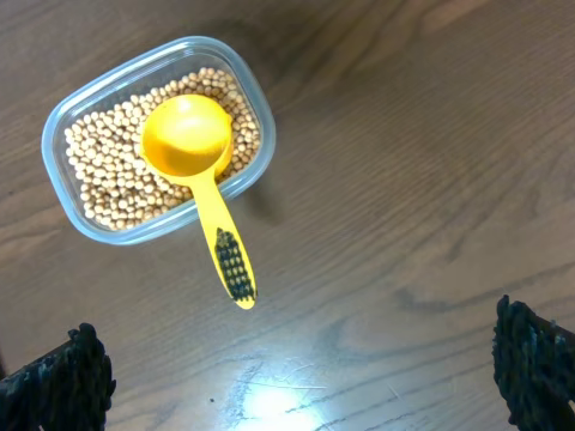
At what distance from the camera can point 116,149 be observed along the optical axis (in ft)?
0.970

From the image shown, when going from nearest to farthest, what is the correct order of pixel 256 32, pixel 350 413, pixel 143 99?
pixel 143 99, pixel 350 413, pixel 256 32

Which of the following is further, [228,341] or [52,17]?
[52,17]

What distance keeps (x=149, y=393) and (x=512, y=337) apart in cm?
32.6

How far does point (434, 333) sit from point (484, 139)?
0.553ft

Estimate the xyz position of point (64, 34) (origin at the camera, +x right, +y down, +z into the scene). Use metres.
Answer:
(-0.209, -0.170, 0.360)

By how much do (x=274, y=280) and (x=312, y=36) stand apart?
218mm

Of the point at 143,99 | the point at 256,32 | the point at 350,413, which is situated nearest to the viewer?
the point at 143,99

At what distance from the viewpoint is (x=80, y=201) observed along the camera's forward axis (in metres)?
0.280

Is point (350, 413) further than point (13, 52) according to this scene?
No

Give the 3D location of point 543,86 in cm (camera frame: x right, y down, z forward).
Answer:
(21.8, -11.0, 32.7)

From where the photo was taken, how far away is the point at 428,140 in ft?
1.086

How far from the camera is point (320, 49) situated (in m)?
0.343

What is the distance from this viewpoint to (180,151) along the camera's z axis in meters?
0.286

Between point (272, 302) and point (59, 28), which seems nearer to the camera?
point (272, 302)

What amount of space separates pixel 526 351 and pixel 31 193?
0.395 metres

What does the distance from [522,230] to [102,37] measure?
0.409 m

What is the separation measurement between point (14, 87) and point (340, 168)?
312 mm

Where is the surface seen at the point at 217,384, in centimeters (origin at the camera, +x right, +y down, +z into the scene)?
(-5.9, 14.4, 33.0)

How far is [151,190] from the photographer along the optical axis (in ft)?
0.963

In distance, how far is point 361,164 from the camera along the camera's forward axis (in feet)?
1.095

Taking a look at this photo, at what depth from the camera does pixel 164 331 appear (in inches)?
13.24

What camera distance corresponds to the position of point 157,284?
0.339 m
